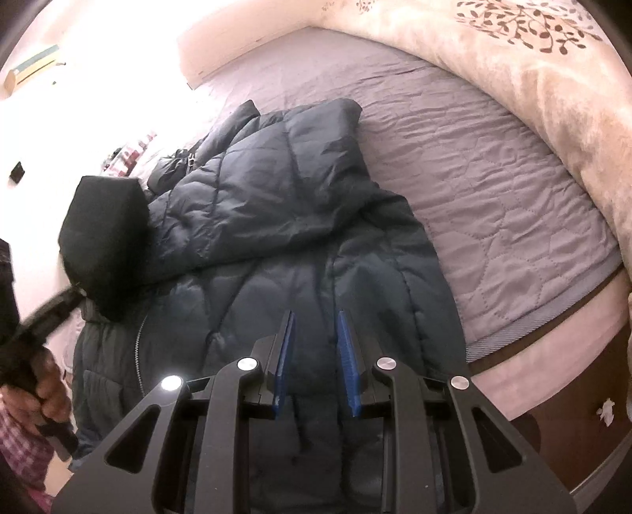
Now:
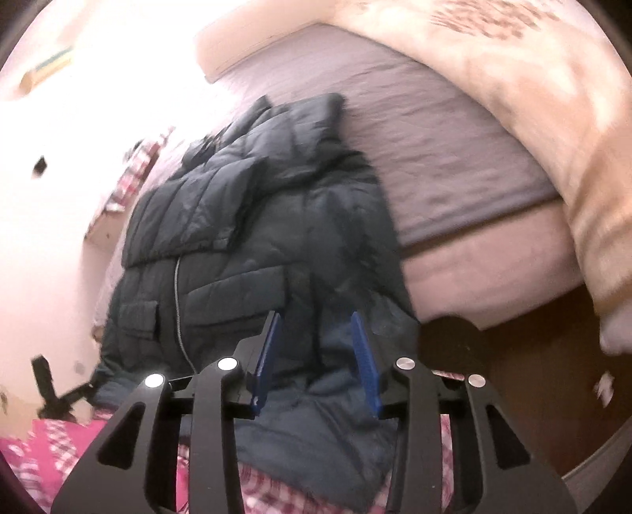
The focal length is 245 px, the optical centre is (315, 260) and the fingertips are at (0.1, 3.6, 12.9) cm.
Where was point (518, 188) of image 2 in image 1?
[593, 264]
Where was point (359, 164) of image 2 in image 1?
[402, 218]
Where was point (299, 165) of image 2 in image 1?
[305, 215]
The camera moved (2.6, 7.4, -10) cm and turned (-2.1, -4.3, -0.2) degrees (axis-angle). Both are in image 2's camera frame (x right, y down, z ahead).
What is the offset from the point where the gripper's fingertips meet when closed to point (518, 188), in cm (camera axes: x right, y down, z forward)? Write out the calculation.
Same point in image 1: (593, 264)
Lens distortion: too large to triangulate
Depth by eye ≈ 18.2 cm
Right of the camera ≈ 21.2 cm
Down from the camera ≈ -7.5 cm
From the fingertips = (right, down, depth) - fingertips = (21.2, -7.5, 18.2) - (0.1, 3.6, 12.9) = (21.1, -11.1, 5.3) cm
Between the fingers? no
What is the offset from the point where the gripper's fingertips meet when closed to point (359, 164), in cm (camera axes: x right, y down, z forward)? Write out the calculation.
Same point in image 1: (402, 218)
Lens distortion: small
Without the rotation = (402, 218) rotated by (2.1, 4.3, 0.2) degrees = (424, 208)
Parallax in x = 424 - 359 = 65 px
Pixels from centre = 424 - 315 = 109 px
Depth = (focal length · move right - pixels from centre · move ahead) / parallax = (245 · 2.6 - 109 · (-10)) / 65 = (637 - (-1090)) / 65 = 1727 / 65 = 26.6 cm
Right of the camera ≈ 5.2 cm
Down from the camera ≈ -11.2 cm
From the fingertips = (right, down, depth) - fingertips = (5.2, -11.2, 26.6) - (0.1, 3.6, 12.9) = (5.1, -14.8, 13.7) cm
Between the fingers? no
